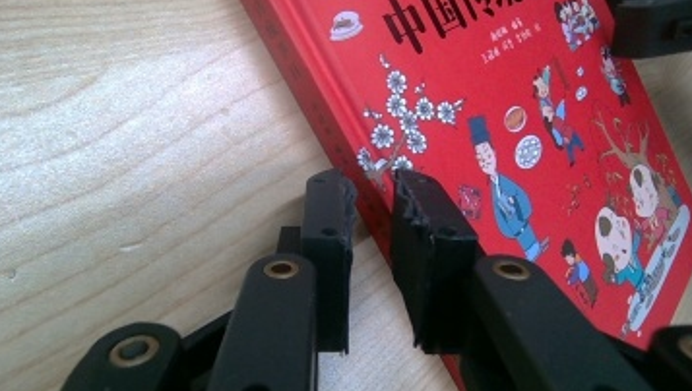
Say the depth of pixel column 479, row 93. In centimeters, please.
13

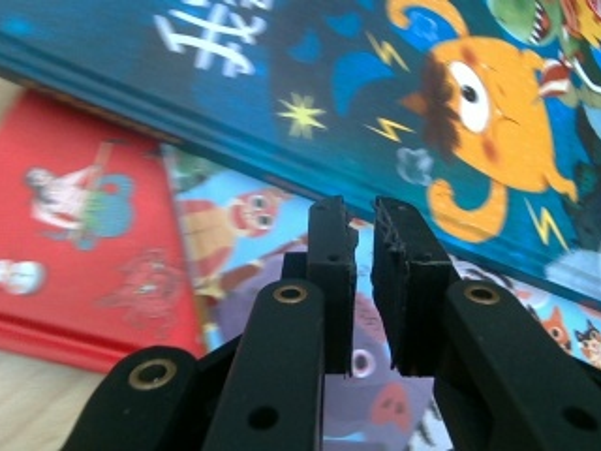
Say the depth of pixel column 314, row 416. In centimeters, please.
5

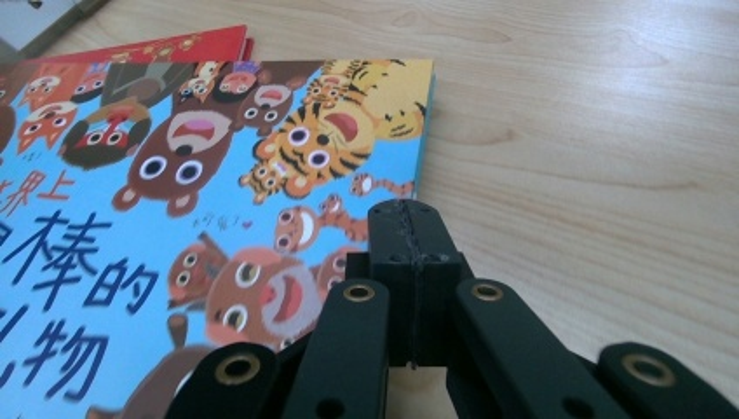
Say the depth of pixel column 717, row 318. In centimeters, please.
11

